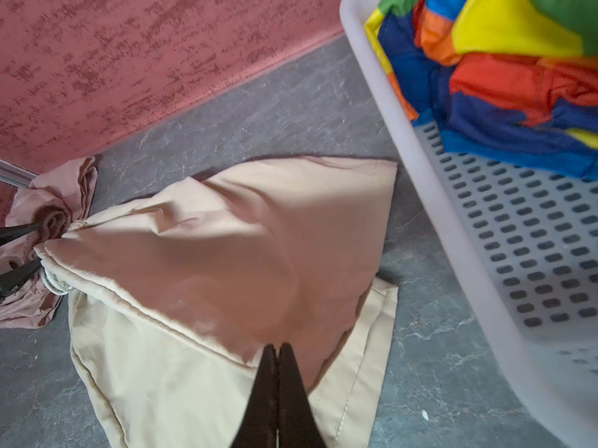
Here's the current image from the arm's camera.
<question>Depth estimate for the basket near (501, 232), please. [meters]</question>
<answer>0.229</answer>
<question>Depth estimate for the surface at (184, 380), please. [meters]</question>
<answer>0.267</answer>
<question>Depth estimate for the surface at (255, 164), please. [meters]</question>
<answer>0.329</answer>
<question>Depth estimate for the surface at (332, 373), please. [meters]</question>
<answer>0.241</answer>
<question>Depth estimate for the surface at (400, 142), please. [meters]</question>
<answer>0.173</answer>
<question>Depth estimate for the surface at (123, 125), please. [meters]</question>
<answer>0.512</answer>
